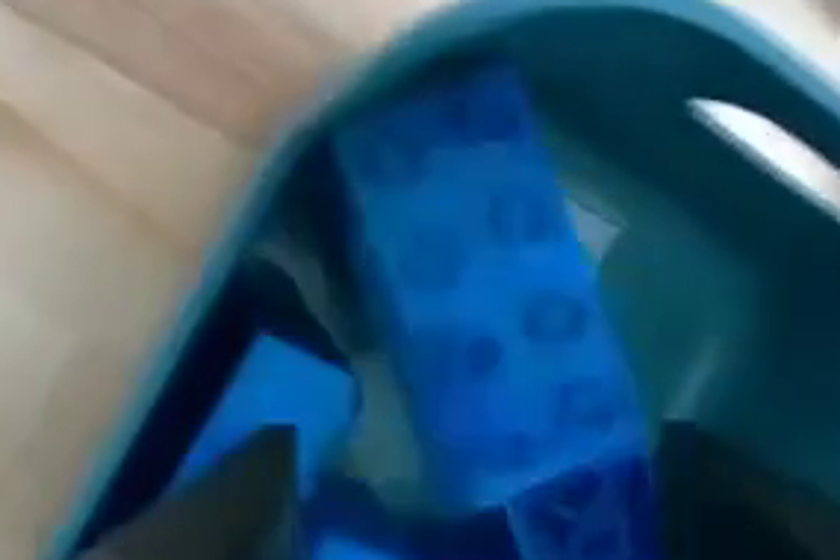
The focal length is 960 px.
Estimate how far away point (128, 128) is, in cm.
16.5
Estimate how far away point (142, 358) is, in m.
0.18
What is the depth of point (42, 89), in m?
0.16
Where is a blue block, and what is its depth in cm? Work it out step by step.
Location: (473, 272)
Edge pixels: (412, 101), (547, 475)
Apparent size = √((547 - 412)² + (475 - 101)²) = 398 px
Actual size ≈ 5.6 cm
Depth = focal length · actual size / apparent size = 960 · 5.6 / 398 = 13.5 cm
